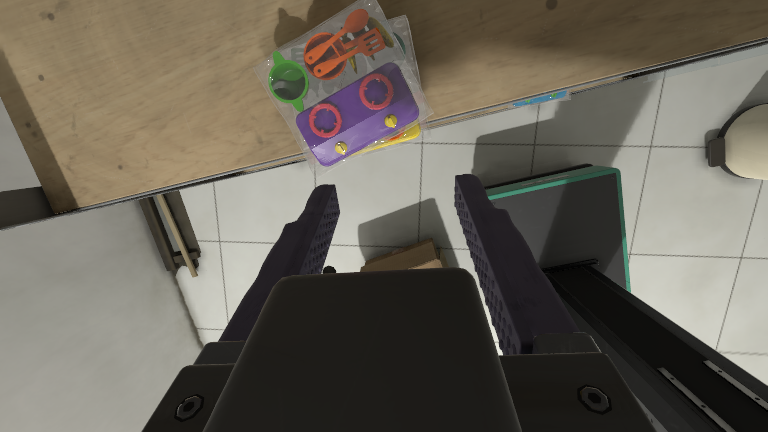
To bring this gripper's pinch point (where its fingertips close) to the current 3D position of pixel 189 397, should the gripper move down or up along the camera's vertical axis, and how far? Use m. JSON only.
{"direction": "down", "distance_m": 0.043}

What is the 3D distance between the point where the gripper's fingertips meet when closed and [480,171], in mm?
1116

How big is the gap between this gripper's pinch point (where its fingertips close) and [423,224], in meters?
1.12

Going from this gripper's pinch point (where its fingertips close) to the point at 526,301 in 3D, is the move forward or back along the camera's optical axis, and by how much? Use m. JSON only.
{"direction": "back", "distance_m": 0.084}

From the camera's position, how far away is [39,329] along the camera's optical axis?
2.909ft

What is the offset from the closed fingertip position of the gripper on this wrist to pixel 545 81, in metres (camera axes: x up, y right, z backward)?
(0.117, 0.147, -0.146)

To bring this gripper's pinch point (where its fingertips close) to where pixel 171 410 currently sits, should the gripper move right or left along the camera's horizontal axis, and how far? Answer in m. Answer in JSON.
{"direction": "left", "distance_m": 0.043}

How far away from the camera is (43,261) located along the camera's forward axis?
93.0 centimetres

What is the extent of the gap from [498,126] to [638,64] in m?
0.91

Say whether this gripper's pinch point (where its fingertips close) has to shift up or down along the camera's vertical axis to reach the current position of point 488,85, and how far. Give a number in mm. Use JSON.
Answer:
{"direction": "up", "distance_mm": 114}

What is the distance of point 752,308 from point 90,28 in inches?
79.89

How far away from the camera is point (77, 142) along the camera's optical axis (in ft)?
1.16

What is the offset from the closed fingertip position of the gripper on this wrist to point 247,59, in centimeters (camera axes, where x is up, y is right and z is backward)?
(14.3, -14.0, -15.7)

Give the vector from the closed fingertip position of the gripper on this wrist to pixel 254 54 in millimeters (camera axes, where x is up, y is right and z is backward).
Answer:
(147, -132, -155)

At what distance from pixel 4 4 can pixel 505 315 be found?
526 millimetres

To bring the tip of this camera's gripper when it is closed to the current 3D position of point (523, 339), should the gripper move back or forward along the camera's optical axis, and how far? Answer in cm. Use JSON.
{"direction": "back", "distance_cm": 9.3}

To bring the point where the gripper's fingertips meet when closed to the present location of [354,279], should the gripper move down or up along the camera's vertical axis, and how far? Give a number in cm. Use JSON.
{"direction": "down", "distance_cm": 2.0}

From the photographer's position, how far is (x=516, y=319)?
0.265ft

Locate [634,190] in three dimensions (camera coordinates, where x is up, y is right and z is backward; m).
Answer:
(0.093, 0.909, -1.201)

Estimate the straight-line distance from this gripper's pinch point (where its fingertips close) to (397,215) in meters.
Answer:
1.10
